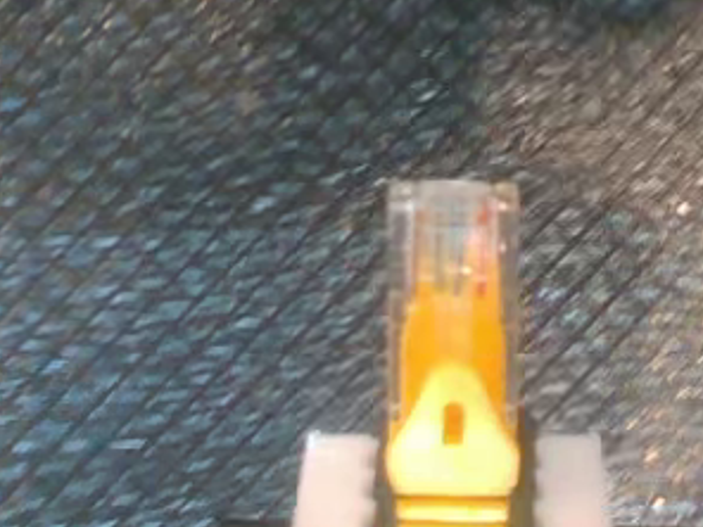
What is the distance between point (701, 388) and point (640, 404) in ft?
0.056

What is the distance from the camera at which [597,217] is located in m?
0.385

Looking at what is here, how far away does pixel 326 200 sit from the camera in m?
0.393

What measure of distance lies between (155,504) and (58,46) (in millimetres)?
127

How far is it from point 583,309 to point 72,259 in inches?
5.48

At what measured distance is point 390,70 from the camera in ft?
1.279

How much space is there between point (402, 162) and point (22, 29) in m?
0.110

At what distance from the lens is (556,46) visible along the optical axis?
1.262 feet

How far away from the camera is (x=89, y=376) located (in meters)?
0.402

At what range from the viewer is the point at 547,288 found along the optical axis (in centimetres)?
38.7

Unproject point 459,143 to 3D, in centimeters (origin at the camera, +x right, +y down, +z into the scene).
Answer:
(2.9, -3.2, 38.8)

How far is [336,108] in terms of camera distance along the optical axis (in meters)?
0.392

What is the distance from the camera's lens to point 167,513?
15.70 inches

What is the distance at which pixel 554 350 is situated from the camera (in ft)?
1.268

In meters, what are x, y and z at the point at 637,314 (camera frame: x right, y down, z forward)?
(0.076, 0.014, 0.385)

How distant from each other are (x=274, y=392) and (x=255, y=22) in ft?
0.329

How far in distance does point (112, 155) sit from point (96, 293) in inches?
1.48

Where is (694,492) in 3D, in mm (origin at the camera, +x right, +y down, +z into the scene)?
(91, 61, 383)
